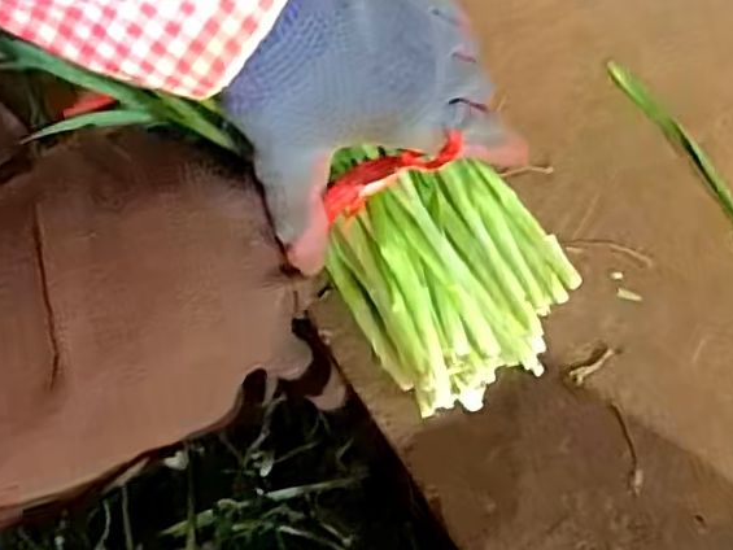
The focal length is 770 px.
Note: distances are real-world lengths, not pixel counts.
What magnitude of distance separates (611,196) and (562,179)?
0.087 ft

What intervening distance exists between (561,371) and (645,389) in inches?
1.61

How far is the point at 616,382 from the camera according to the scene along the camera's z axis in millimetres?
367

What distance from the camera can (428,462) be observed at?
36.2 cm

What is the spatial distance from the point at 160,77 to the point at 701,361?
27.7 cm

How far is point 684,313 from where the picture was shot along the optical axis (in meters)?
0.376

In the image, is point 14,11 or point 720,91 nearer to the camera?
point 14,11

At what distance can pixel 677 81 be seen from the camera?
0.406 m

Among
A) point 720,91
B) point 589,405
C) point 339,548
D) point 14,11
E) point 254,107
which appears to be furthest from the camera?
point 339,548

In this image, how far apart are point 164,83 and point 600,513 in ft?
0.870

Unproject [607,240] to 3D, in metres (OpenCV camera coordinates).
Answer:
(0.121, -0.017, 0.385)

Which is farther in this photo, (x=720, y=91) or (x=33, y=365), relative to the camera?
(x=720, y=91)

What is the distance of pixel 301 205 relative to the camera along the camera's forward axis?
31.9cm

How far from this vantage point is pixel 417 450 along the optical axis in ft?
1.192

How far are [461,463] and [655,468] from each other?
0.091 m

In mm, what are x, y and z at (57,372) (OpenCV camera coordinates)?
(-119, 38, 304)

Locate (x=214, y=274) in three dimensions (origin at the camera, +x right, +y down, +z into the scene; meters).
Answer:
(-0.060, 0.000, 0.312)

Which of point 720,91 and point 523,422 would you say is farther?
point 720,91

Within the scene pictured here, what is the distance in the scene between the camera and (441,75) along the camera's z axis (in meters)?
0.309

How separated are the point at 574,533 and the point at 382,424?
102mm

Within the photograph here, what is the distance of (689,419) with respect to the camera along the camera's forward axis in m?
0.363

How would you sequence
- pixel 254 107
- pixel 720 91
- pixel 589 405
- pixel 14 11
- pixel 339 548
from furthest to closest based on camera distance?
pixel 339 548, pixel 720 91, pixel 589 405, pixel 254 107, pixel 14 11

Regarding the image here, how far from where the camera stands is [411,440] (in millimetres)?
364
